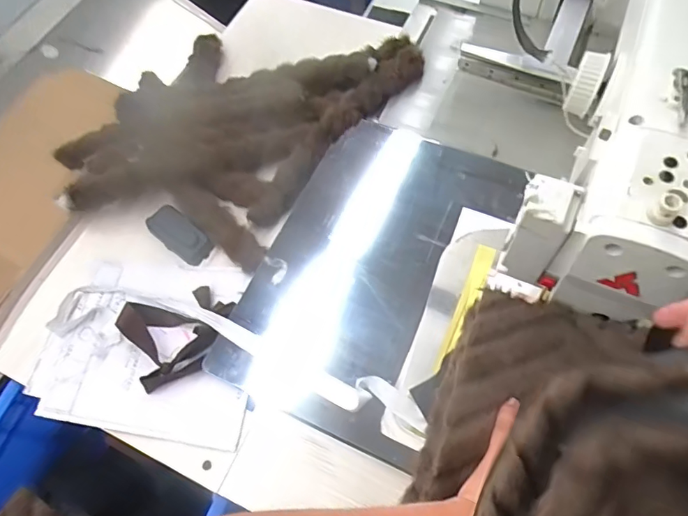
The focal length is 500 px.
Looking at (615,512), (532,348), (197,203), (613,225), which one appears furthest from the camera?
(197,203)

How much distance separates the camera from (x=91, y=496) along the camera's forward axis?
2.545 ft

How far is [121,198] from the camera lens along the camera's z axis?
0.77m

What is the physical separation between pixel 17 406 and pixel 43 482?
0.13 m

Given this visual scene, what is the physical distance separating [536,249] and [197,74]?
0.60 metres

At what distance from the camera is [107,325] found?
0.68m

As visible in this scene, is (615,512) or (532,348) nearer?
(615,512)

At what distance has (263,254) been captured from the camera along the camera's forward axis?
27.80 inches

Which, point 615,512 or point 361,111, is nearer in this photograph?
point 615,512

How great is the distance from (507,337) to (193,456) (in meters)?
0.40

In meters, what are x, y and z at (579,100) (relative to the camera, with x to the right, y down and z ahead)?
(0.261, -0.175, 0.559)

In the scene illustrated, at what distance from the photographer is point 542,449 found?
1.094 feet

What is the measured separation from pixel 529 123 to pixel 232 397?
60.3 centimetres

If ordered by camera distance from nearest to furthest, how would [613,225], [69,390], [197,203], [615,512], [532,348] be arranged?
[615,512]
[613,225]
[532,348]
[69,390]
[197,203]

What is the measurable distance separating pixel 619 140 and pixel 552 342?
201mm

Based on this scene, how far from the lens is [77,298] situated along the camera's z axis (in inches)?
27.59

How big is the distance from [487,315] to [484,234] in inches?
8.36

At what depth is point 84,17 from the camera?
0.94 m

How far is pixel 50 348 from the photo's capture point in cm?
68.1

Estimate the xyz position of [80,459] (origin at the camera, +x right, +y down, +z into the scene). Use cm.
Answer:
(-40.4, 30.9, 77.5)

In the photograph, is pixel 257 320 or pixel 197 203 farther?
pixel 197 203

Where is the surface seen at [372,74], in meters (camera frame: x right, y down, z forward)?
(0.045, -0.287, 0.790)

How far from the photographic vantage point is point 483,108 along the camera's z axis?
2.694 ft
